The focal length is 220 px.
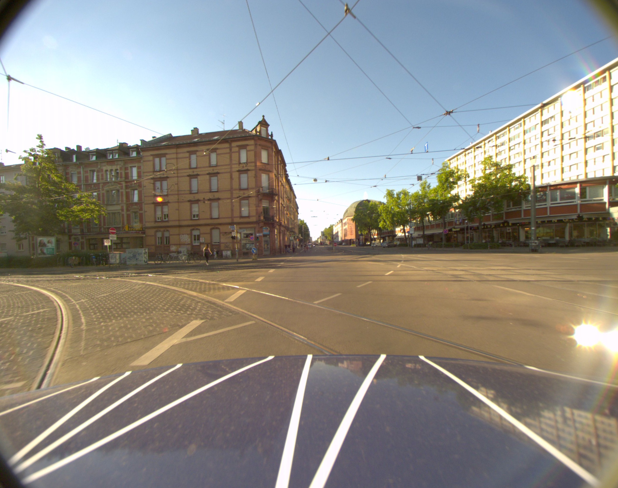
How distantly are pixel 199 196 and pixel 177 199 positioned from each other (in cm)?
349

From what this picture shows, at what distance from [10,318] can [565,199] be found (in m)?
44.1

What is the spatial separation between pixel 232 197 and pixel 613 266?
105 feet

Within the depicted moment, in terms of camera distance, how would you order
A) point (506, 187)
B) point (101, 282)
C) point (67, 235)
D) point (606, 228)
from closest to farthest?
point (101, 282) < point (606, 228) < point (506, 187) < point (67, 235)

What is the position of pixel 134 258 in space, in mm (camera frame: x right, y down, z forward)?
(-17333, 1149, 21431)

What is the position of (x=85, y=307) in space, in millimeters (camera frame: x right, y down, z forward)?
(-6316, 1704, 6103)

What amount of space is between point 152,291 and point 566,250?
1844 cm

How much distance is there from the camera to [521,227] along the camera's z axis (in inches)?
1239

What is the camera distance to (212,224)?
101 feet

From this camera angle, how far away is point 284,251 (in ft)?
124

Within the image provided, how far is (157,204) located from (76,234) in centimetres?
1334

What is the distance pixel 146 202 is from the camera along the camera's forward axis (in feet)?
107

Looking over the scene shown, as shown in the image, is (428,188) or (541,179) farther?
(428,188)

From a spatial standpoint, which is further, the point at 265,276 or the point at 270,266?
the point at 270,266

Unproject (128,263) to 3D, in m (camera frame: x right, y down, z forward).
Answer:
(-18.12, 1.70, 21.61)

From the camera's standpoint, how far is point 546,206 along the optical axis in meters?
28.0

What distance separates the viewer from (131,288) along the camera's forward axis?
8668mm

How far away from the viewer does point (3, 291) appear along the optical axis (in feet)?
29.5

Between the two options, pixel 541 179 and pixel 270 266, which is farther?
pixel 541 179

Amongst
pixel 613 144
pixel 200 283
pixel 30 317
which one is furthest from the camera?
pixel 613 144

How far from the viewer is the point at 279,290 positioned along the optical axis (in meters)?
7.77

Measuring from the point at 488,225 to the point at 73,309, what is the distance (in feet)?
160

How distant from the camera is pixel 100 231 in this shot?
33.9 m
